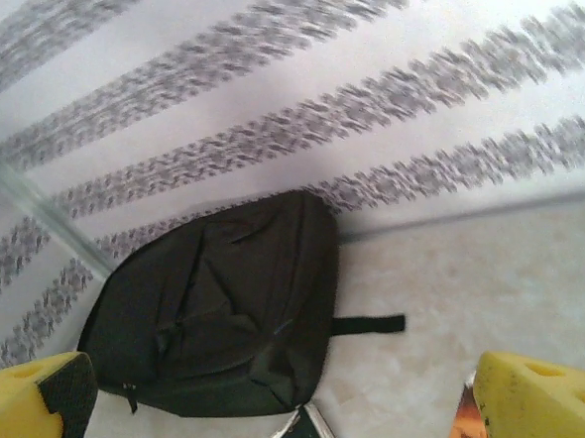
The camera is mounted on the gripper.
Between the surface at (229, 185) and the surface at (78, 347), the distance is 354 mm.
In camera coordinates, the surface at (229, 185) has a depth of 672 mm.
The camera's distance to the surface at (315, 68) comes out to 500 mm.
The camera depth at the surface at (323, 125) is 552 mm.
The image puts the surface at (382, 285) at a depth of 551 mm.
